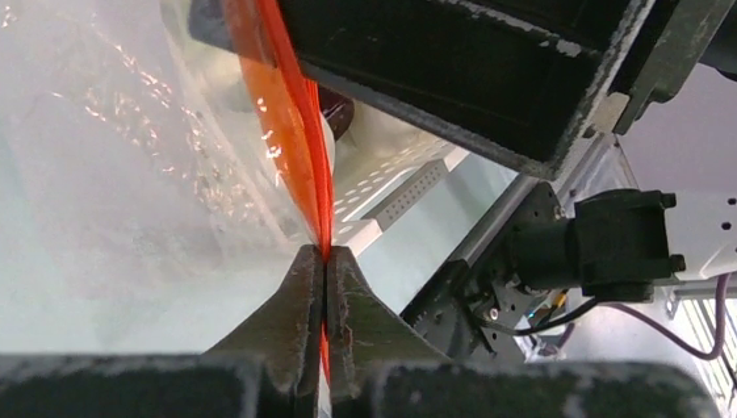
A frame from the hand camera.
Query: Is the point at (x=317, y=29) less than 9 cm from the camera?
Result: no
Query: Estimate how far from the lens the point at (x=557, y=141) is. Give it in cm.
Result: Looks like 10.6 cm.
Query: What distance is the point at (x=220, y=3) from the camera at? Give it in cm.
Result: The depth is 11.2 cm.
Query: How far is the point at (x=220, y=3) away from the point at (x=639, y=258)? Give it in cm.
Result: They're about 40.9 cm apart.
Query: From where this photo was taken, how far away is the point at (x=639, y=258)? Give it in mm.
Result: I'd estimate 438 mm.
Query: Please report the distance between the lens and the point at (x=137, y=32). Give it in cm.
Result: It's 32.8 cm away.
